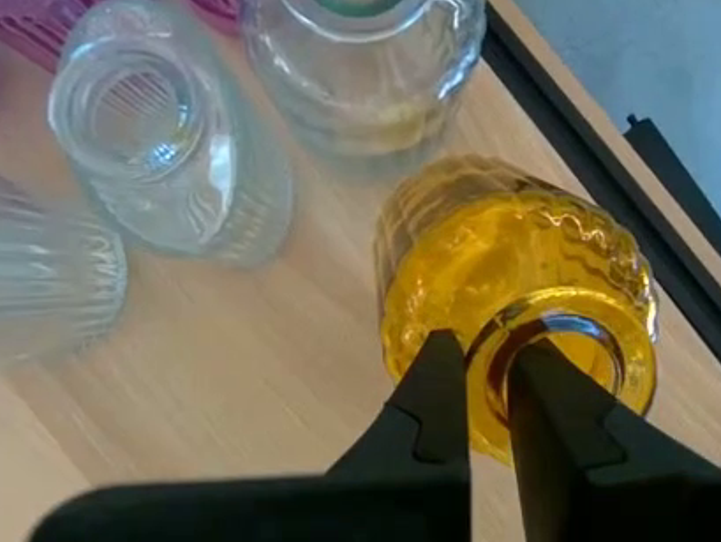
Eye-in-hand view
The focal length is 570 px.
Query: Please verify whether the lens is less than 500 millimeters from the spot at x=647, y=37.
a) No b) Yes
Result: a
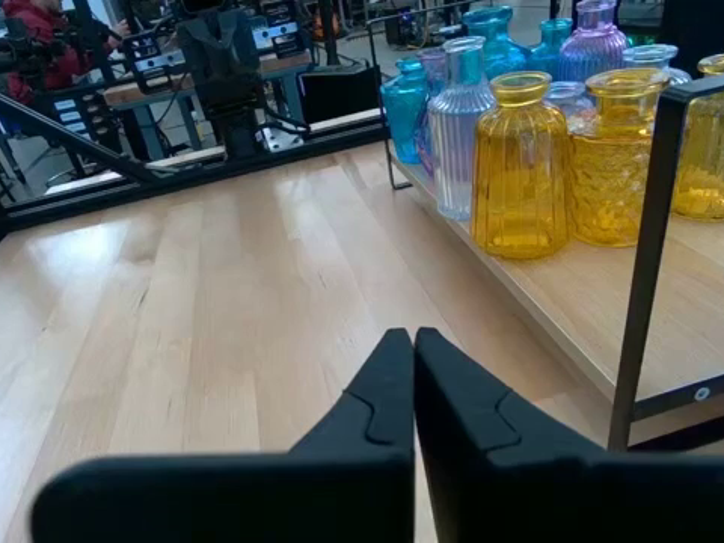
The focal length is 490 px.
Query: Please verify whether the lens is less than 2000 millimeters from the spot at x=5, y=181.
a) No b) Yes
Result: b
